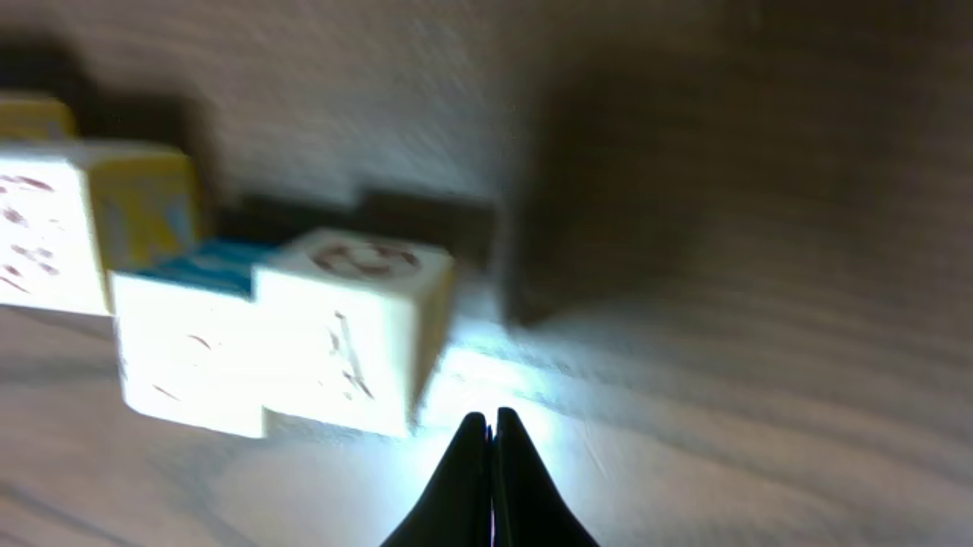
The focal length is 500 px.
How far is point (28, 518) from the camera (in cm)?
16.1
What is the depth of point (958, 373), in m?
0.10
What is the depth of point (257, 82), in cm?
10.7
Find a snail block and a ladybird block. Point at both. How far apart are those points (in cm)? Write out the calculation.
Snail block: pixel (353, 289), depth ≈ 8.5 cm
Ladybird block: pixel (190, 328), depth ≈ 9.3 cm
Offset in the image plane ≈ 3.4 cm
Depth offset = 9.3 − 8.5 = 0.8 cm
Distance = √(offset in the image plane² + depth offset²) = √(3.4² + 0.8²) = 3.5 cm
